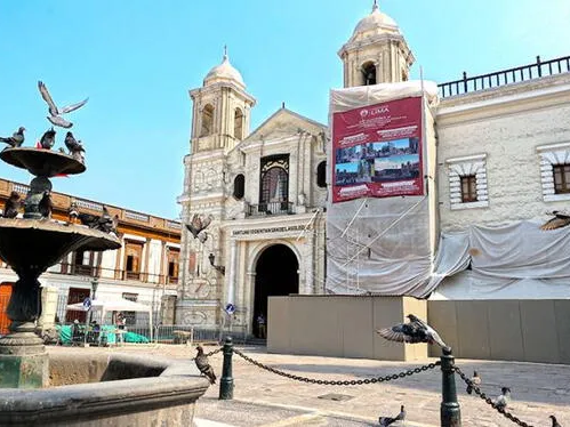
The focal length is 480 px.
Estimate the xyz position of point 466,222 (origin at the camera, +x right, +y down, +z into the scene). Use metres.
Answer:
(6.40, 0.30, 17.21)

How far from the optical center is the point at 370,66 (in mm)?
23246

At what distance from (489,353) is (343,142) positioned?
9.00 m

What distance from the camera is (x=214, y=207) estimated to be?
24177mm

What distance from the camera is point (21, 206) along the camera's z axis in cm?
503

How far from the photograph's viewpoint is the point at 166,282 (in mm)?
33752

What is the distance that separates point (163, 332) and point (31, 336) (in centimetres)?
1819

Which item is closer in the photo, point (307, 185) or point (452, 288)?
point (452, 288)

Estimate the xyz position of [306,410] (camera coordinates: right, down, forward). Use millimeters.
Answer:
(278, 2544, 6244)

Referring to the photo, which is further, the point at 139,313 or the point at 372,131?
the point at 139,313

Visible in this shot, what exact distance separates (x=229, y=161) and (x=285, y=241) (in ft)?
18.5

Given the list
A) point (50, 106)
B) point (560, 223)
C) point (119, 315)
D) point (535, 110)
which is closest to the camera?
point (50, 106)

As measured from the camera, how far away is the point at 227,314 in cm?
2231

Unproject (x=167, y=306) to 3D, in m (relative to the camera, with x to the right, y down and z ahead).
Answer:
(-5.92, 4.68, 24.13)

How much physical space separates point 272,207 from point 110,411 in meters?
19.5

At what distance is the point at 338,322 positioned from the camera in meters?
14.9

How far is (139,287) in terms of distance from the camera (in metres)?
31.4

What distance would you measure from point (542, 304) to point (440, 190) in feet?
18.4

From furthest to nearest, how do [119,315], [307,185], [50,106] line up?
1. [119,315]
2. [307,185]
3. [50,106]

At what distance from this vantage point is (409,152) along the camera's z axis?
17.2m

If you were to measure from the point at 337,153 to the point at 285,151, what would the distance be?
183 inches

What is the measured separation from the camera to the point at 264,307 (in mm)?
23716

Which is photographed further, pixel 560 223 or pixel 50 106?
pixel 560 223
